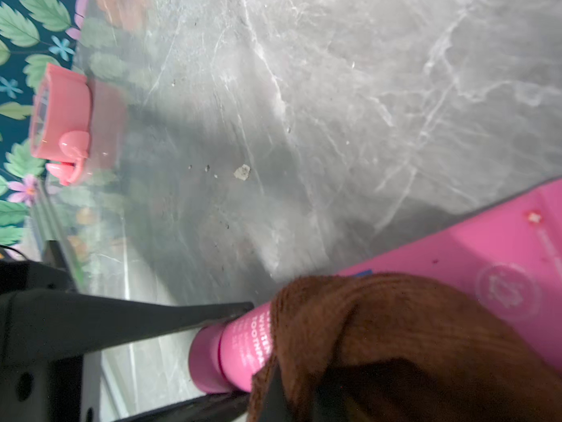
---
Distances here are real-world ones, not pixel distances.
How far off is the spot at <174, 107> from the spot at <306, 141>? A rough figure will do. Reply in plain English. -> They're about 134 mm apart.
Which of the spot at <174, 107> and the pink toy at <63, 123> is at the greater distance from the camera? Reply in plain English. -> The more distant is the pink toy at <63, 123>.
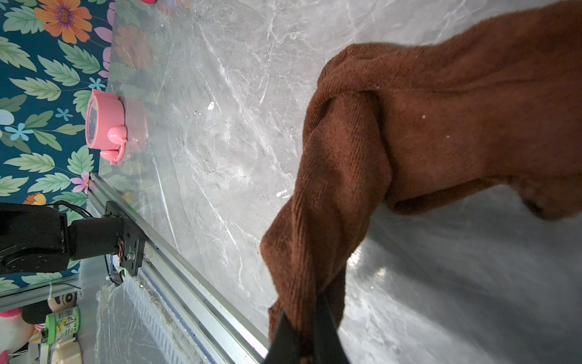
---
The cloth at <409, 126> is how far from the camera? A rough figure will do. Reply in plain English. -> Estimated at 107 mm.
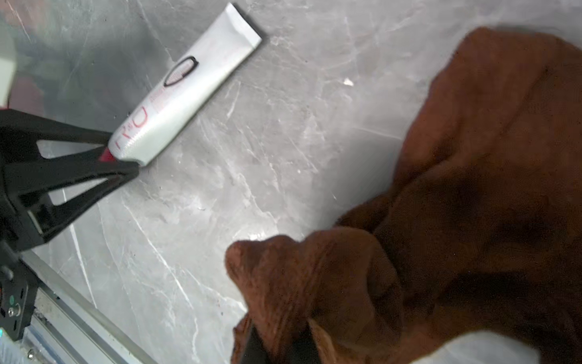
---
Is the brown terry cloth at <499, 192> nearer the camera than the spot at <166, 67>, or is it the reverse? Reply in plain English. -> Closer: the brown terry cloth at <499, 192>
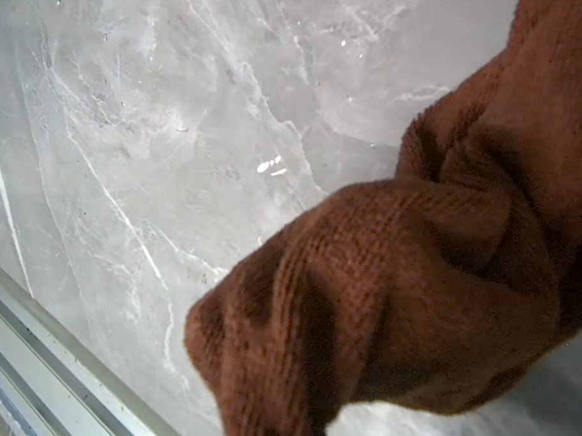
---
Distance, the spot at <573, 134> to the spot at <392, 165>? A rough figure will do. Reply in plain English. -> About 54 mm, straight-line.
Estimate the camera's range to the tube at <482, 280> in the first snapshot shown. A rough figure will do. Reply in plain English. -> I'd estimate 81 mm.
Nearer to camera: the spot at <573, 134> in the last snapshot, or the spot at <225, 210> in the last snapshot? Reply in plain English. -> The spot at <573, 134> in the last snapshot is nearer.
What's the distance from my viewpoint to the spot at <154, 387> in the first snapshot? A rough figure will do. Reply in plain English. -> It's 193 mm away.
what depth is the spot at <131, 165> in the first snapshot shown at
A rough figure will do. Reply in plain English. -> Looks like 255 mm.
